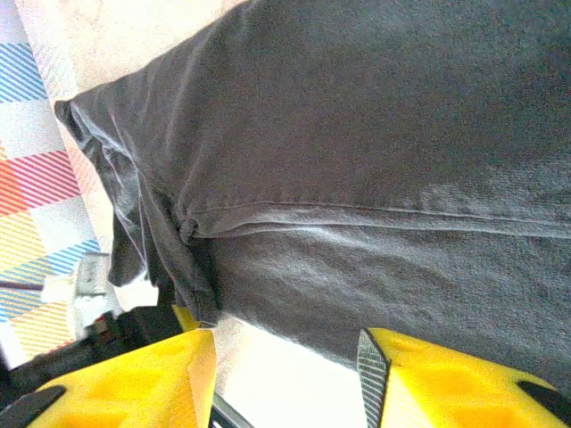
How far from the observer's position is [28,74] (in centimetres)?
57.3

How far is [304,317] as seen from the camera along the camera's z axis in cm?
25.2

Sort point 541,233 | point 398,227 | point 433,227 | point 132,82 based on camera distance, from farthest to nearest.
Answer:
point 132,82, point 398,227, point 433,227, point 541,233

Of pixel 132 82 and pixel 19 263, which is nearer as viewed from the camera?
pixel 132 82

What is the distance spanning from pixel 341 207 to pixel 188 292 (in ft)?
0.58

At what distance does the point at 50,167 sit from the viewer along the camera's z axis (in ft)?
2.00

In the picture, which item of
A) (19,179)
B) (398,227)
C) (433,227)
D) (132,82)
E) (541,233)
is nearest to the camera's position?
(541,233)

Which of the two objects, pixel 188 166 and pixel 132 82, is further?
pixel 132 82

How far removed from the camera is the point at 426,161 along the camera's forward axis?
0.15 metres

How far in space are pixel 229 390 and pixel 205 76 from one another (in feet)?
1.15

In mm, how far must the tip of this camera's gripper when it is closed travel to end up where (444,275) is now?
105

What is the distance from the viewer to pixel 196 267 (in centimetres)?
28.9

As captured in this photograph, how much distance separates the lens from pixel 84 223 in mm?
658

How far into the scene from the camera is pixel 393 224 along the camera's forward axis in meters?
0.16

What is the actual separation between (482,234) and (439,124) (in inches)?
1.96

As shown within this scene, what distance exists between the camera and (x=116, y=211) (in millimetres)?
406

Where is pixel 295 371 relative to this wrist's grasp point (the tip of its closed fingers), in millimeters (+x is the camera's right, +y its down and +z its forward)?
(10, 95, 197)

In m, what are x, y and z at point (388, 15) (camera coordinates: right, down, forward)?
(0.044, -0.082, 0.143)

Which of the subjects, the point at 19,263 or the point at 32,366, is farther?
the point at 19,263

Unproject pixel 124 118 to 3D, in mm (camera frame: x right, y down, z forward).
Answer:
(-128, -79, 284)

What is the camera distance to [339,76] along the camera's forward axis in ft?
0.56

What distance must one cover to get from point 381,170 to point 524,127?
56 mm

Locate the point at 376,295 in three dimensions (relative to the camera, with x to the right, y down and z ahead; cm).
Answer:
(5.4, 4.6, 19.9)

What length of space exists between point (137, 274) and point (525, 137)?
422 mm

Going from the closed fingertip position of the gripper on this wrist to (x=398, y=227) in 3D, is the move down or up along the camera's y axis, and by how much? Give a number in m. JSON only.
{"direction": "up", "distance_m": 0.029}

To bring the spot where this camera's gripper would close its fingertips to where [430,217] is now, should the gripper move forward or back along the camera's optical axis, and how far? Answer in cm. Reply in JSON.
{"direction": "forward", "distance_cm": 5.6}

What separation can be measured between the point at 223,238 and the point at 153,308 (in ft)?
0.31
